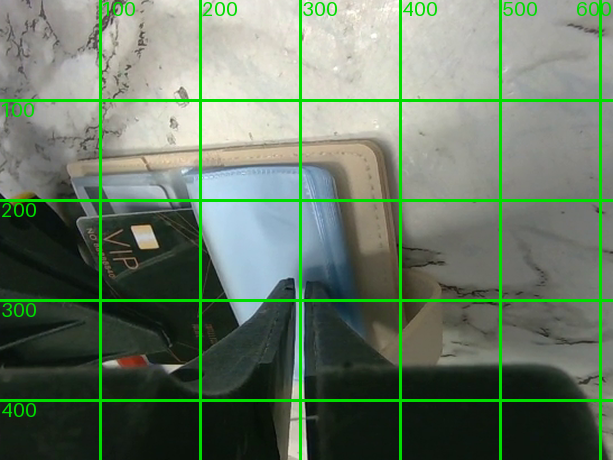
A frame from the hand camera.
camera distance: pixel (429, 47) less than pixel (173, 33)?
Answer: Yes
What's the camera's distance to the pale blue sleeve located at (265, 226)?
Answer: Around 0.149 m
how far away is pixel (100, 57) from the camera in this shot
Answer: Around 0.165 m
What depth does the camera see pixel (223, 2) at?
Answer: Around 0.123 m
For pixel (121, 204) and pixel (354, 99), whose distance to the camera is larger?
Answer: Pixel (121, 204)
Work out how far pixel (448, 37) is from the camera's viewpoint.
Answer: Around 0.094 m
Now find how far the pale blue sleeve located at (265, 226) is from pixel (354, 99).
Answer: Around 0.054 m
